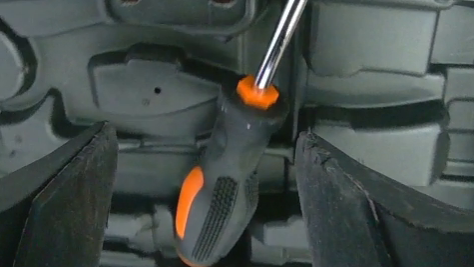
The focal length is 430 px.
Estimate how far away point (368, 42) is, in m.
0.14
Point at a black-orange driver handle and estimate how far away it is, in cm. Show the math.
Position in the image: (218, 199)
Edge pixels: (198, 162), (258, 187)
Size in the image = √((258 − 198)² + (187 − 162)²) = 65 px
True size ≈ 2.5 cm
Distance from the camera = focal length × true size / size in the image = 430 × 2.5 / 65 = 16.5 cm
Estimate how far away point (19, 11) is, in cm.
15.3
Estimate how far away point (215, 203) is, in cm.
16.8
